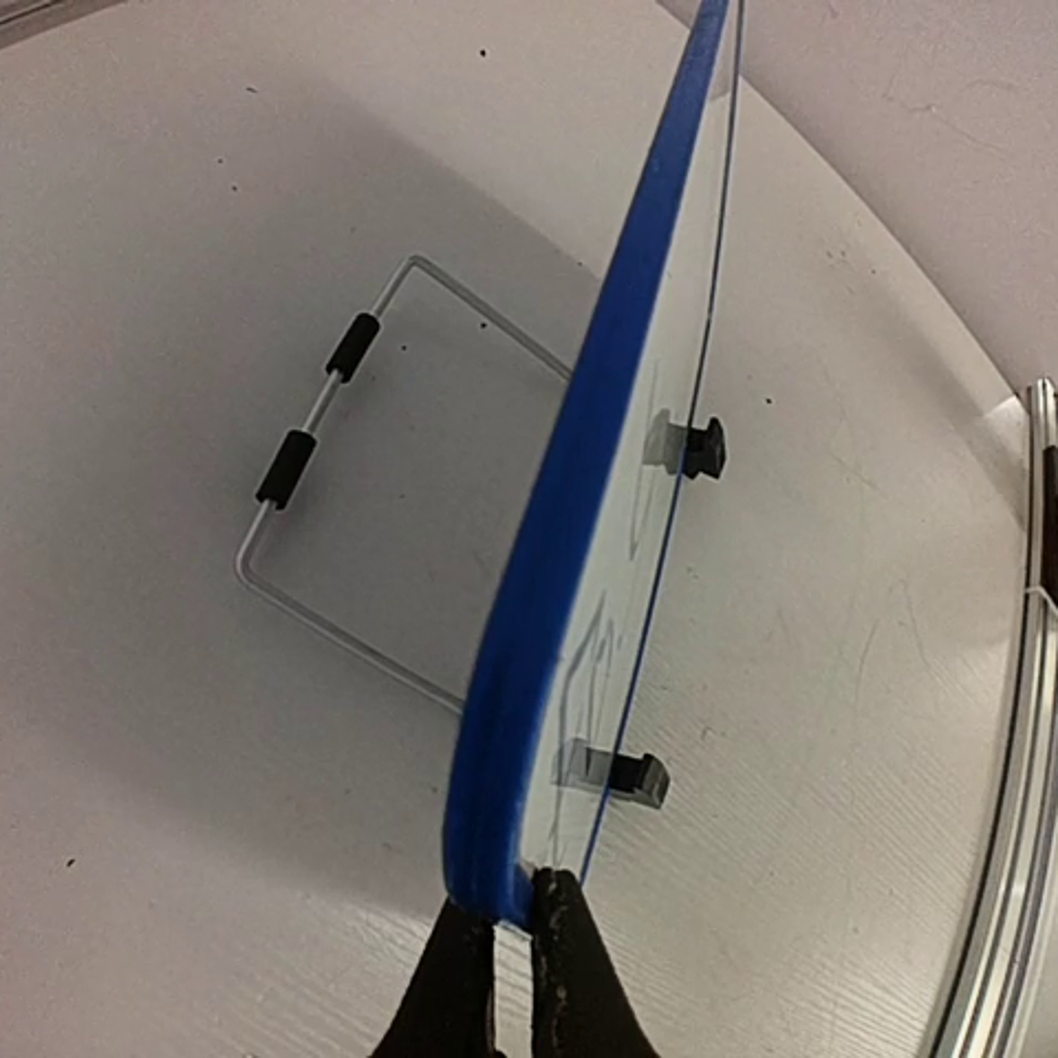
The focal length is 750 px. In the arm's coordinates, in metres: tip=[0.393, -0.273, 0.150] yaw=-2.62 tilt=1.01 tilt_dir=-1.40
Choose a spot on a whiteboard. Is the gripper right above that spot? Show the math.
Whiteboard: at (600, 499)
Going straight down, the gripper lands at: (300, 872)
Error right in the image ~ -0.019 m, after correcting for the viewing angle (in raw pixels, the point is right of the landing spot)
Error up in the image ~ 0.034 m
Image right, in the arm's axes = (cos(yaw), sin(yaw)) = (cos(-2.62), sin(-2.62)) = (-0.867, -0.498)
Image up, in the arm's axes = (-sin(yaw), cos(yaw)) = (0.498, -0.867)
Move = error right * image right + error up * image up = -0.019 * (-0.867, -0.498) + 0.034 * (0.498, -0.867) = (0.033, -0.020) m
Target = tip + move = (0.393, -0.273) + (0.033, -0.020) = (0.426, -0.293) m
Distance to move = sqrt(0.033**2 + (-0.020)**2) = 0.039 m
Lined up (within 0.02 m)? 0.039 >= 0.02, so no
